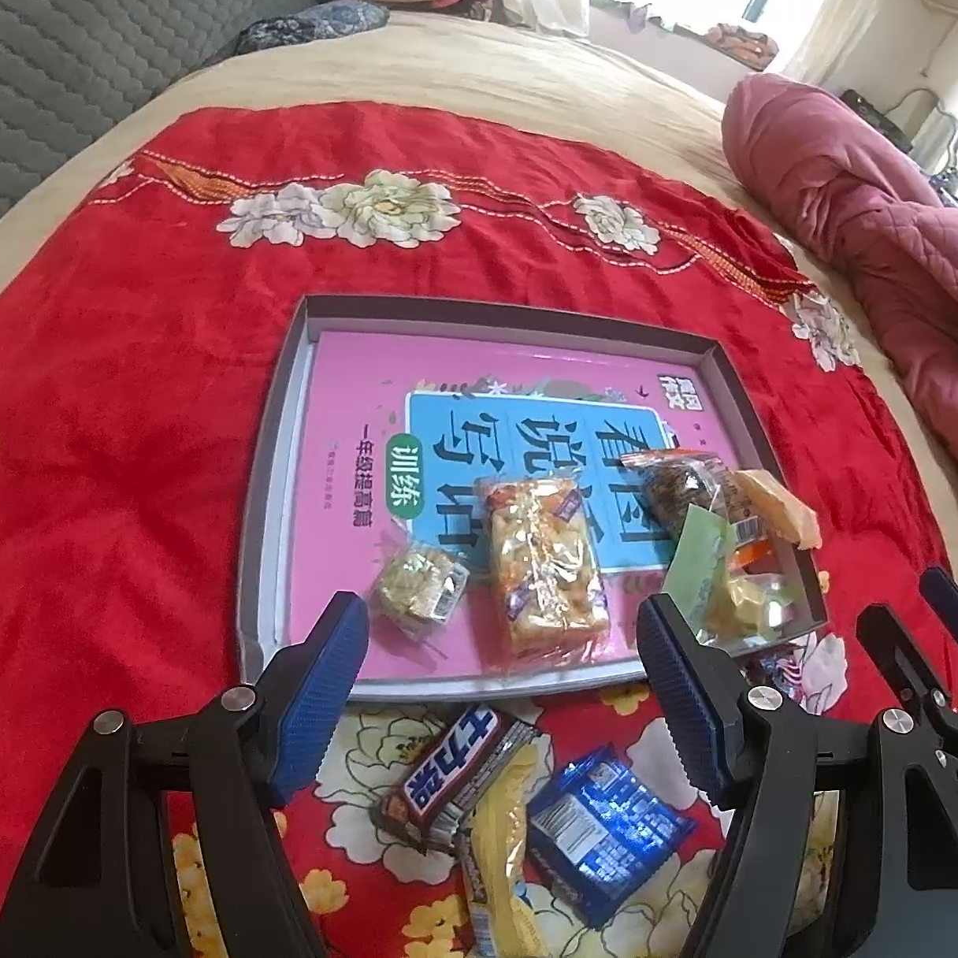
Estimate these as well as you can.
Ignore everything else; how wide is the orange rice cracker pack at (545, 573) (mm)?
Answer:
About 47 mm across.
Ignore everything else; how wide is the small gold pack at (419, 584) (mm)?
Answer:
About 34 mm across.
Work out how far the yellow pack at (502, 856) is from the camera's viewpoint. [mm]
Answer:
That's 152 mm.
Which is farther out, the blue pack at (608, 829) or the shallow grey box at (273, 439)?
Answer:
My answer is the shallow grey box.
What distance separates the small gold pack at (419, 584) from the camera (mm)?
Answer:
Close to 197 mm.
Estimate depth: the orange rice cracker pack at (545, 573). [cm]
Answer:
It's about 20.7 cm away.
